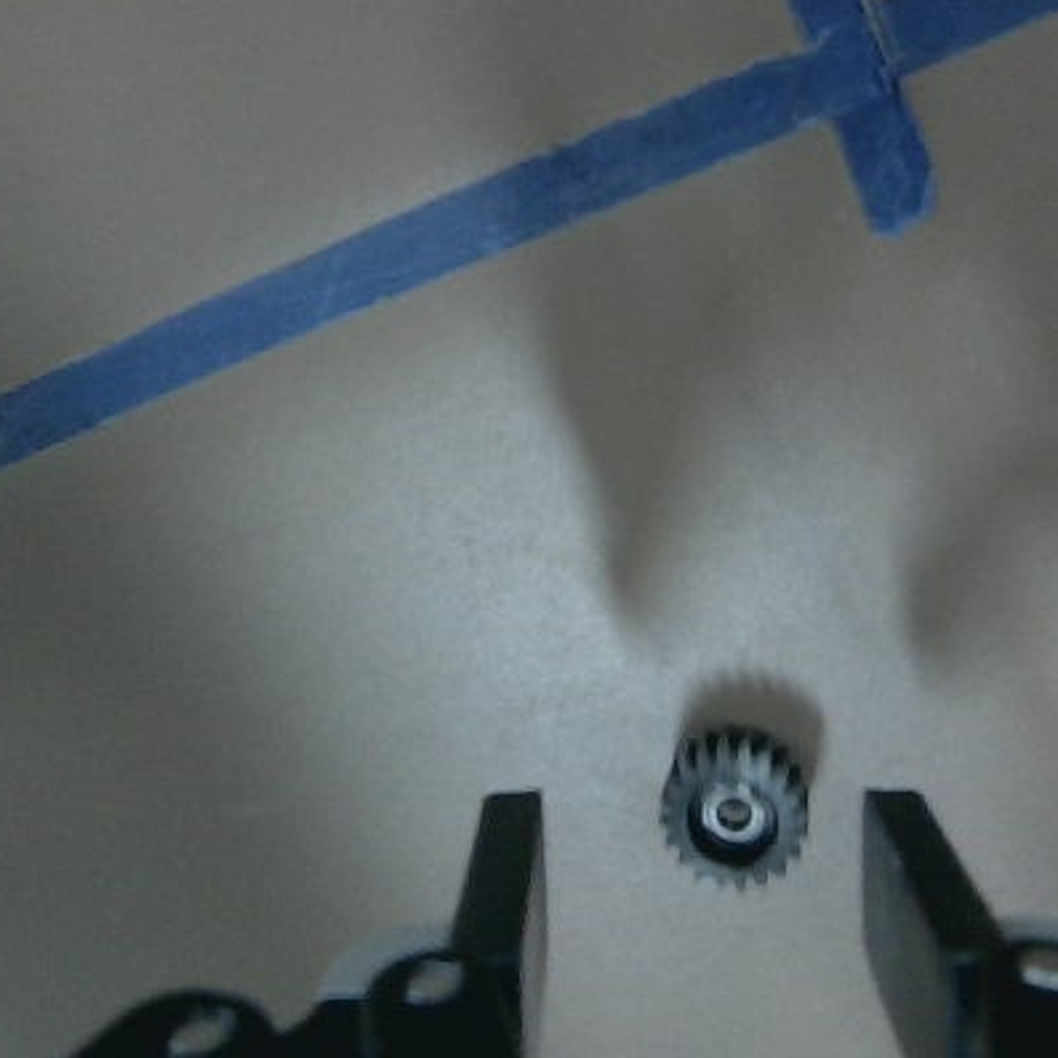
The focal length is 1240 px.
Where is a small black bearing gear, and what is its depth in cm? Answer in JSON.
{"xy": [731, 816], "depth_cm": 18.9}
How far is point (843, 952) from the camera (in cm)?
19.7
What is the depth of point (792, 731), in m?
0.186
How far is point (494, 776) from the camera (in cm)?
19.7
